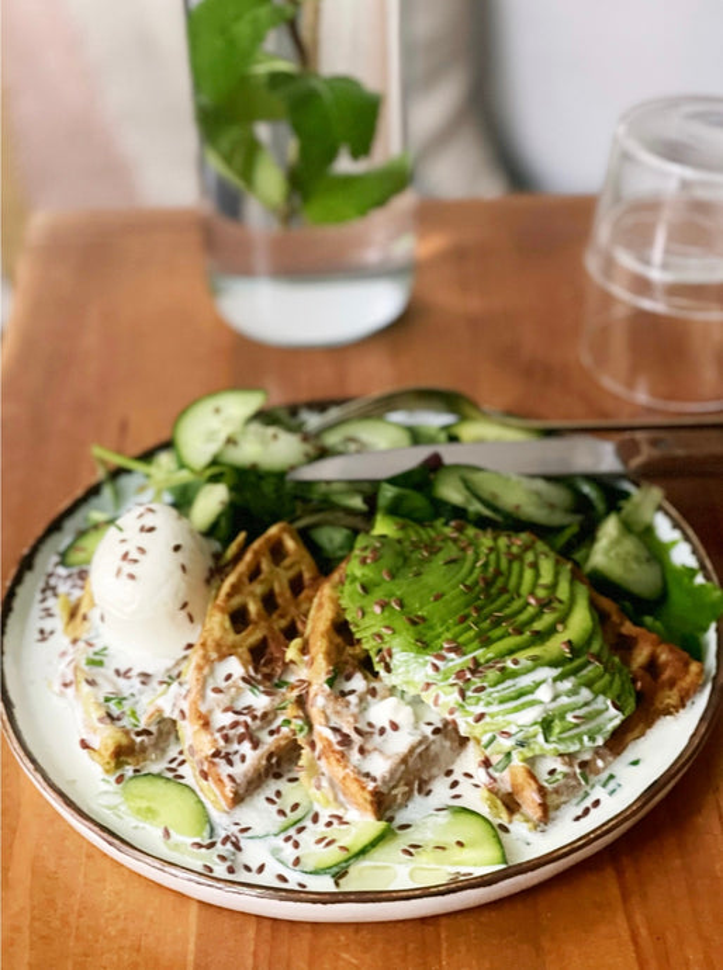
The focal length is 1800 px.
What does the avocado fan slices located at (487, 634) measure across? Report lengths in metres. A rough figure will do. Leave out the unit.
0.07

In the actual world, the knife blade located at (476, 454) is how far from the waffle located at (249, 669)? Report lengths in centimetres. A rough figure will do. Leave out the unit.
14

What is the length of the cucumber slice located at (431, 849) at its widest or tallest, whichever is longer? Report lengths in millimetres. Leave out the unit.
52

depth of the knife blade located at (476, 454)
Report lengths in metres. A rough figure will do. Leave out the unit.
0.70

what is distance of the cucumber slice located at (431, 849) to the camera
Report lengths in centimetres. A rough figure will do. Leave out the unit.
58

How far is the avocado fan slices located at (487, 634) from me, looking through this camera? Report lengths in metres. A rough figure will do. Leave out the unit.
0.60

